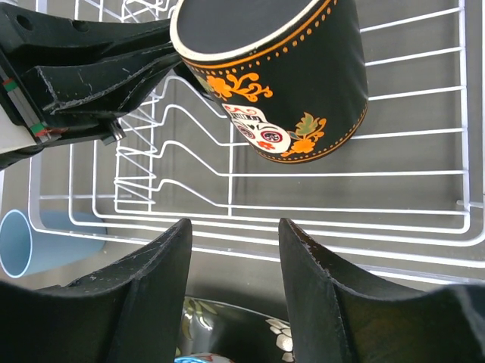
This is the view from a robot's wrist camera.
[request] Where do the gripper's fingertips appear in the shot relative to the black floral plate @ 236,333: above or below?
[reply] Above.
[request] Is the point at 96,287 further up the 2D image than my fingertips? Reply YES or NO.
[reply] NO.
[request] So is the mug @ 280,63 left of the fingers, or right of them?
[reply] right
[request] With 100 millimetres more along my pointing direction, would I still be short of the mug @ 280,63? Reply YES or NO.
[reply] NO.
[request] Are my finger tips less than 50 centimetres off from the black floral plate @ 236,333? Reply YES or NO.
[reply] YES.
